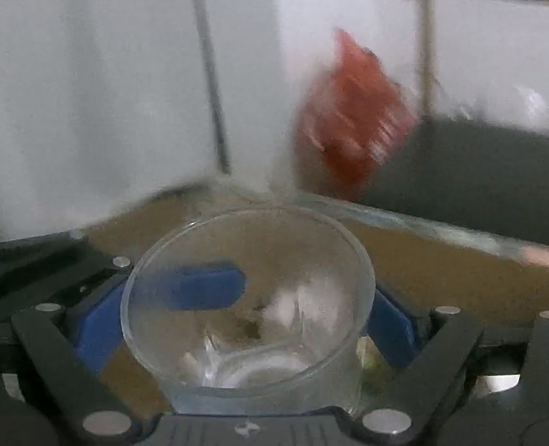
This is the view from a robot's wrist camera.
the red bag @ column 354, row 118 depth from viewpoint: 45.7 inches
spatial distance the cardboard box @ column 444, row 266 to the red bag @ column 354, row 118: 34.6 inches
est. distance point column 335, row 181 to point column 18, row 46: 35.0 inches
estimated depth of the cardboard box @ column 444, row 266: 13.2 inches
